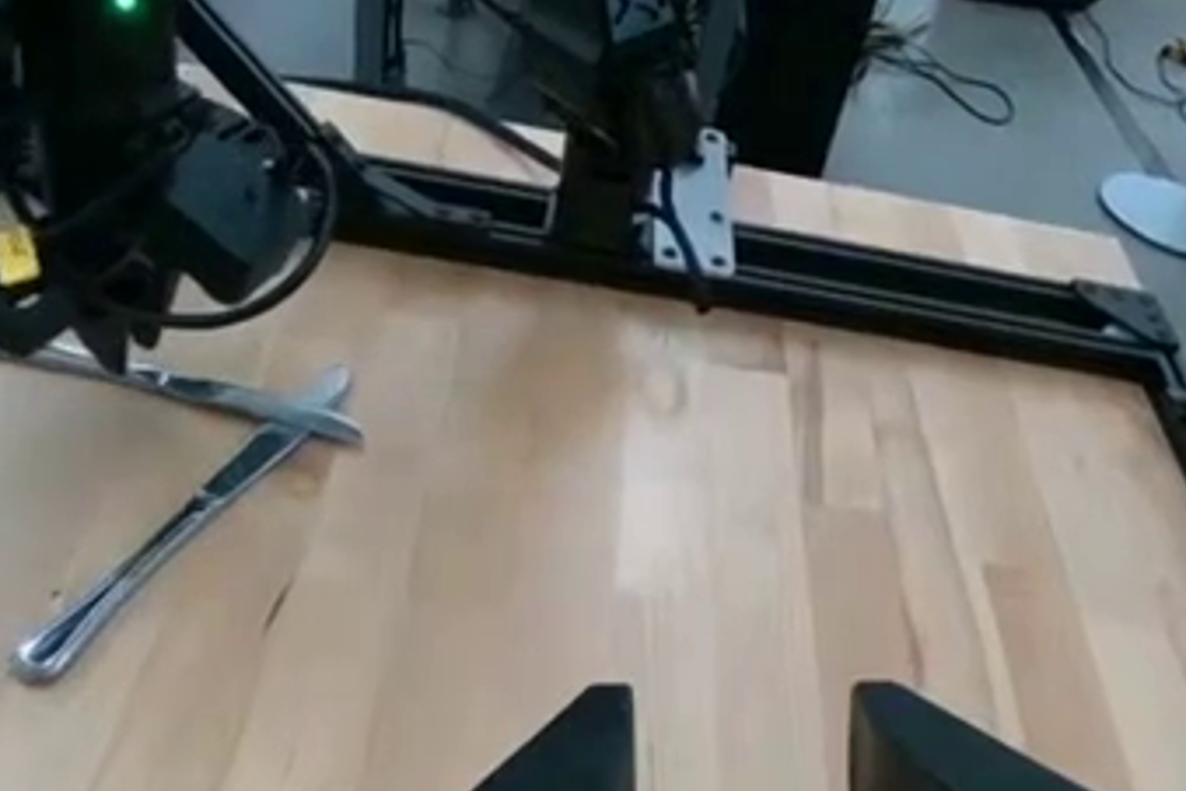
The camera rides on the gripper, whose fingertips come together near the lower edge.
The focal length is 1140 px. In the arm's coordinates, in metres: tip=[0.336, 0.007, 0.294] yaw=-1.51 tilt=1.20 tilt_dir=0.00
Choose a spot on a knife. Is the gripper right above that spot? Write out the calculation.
Knife: at (47, 659)
Going straight down, the gripper lands: below the image
Gap right in the image ≈ -0.197 m
Gap up in the image ≈ 0.229 m
Image right, in the arm's axes = (cos(yaw), sin(yaw)) = (cos(-1.51), sin(-1.51)) = (0.061, -0.998)
Image up, in the arm's axes = (-sin(yaw), cos(yaw)) = (0.998, 0.061)
Move = gap right × image right + gap up × image up = -0.197 × (0.061, -0.998) + 0.229 × (0.998, 0.061) = (0.217, 0.211) m
Target = tip + move = (0.336, 0.007) + (0.217, 0.211) = (0.553, 0.218) m
Length of the move = √(0.217² + 0.211²) = 0.303 m
Lined up (within 0.02 m)? 0.303 ≥ 0.02, so no
